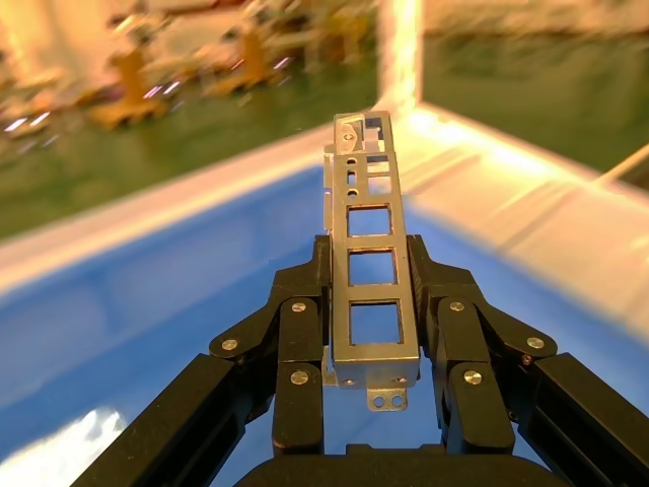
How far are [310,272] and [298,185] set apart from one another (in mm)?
261

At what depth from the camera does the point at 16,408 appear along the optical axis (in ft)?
0.974

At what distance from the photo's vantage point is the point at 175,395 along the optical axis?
91 millimetres

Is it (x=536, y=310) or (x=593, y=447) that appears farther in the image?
(x=536, y=310)

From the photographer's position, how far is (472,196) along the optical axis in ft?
1.594

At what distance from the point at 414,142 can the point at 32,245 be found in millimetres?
458

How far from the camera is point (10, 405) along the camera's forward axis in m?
0.298

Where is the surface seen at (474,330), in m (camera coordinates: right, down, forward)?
(0.037, 0.021, 0.107)

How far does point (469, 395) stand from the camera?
87 millimetres

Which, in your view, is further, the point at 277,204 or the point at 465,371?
the point at 277,204

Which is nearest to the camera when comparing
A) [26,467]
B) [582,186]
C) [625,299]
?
[26,467]

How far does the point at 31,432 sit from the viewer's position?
0.934 ft

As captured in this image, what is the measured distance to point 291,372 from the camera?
9.5cm

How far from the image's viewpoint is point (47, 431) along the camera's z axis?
28.4cm

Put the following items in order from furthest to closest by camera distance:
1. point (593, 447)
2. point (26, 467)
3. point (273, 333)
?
point (26, 467) > point (273, 333) > point (593, 447)

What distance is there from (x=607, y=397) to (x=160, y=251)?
307 millimetres

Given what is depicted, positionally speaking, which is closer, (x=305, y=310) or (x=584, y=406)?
(x=584, y=406)

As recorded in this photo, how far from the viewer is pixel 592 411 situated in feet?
0.272

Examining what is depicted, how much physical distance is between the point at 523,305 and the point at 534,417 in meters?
0.216

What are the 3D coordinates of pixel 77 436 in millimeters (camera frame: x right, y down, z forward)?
(-156, 122, 282)

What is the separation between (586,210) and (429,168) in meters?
0.179

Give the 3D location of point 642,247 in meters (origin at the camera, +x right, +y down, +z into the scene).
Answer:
(0.308, 0.003, 0.411)

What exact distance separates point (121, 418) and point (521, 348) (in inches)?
10.81
